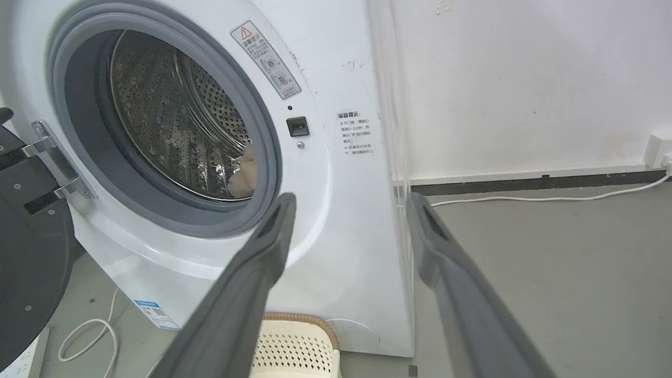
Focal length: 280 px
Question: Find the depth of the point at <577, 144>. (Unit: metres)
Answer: 0.72 metres

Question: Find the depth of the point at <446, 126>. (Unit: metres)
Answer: 0.78 metres

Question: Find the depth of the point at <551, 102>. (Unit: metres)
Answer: 0.68 metres

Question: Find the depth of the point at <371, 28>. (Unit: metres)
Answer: 0.23 metres

